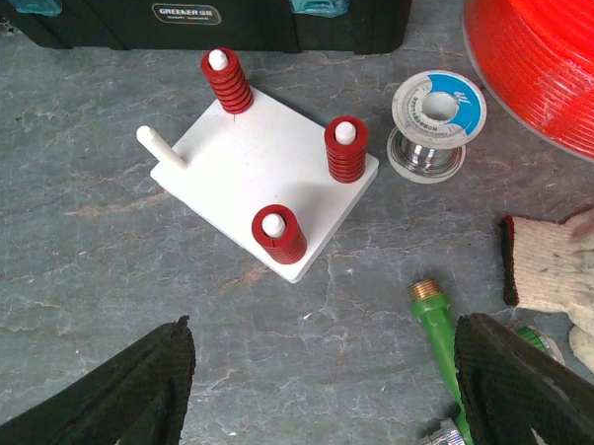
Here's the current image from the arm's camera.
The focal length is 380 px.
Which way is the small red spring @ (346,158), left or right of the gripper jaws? Hmm, right.
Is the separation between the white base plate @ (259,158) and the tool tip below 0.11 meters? No
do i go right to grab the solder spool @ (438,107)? Yes
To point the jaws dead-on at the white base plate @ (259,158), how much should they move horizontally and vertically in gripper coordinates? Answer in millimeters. It's 48 millimeters to the left and 37 millimeters down.
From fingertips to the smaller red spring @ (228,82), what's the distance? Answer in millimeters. That's about 252 millimeters.
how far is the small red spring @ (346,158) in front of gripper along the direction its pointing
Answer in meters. Approximately 0.183 meters.
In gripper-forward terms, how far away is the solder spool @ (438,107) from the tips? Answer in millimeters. Around 206 millimeters to go.
